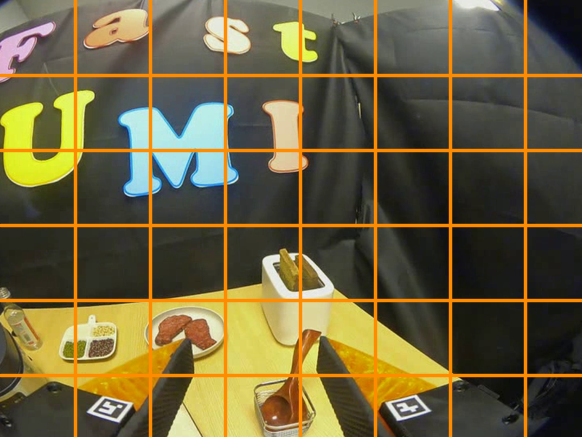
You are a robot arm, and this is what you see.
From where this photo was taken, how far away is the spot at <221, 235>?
0.80m
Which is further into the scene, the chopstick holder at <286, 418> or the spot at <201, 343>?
the spot at <201, 343>
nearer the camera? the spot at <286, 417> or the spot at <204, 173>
the spot at <286, 417>
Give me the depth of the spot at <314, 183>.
0.99m
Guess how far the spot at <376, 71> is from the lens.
0.91m
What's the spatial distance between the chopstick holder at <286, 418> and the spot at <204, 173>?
0.72m
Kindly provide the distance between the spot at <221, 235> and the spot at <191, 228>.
0.11m
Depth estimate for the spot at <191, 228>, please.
0.74m
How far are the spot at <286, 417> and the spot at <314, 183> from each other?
0.87m
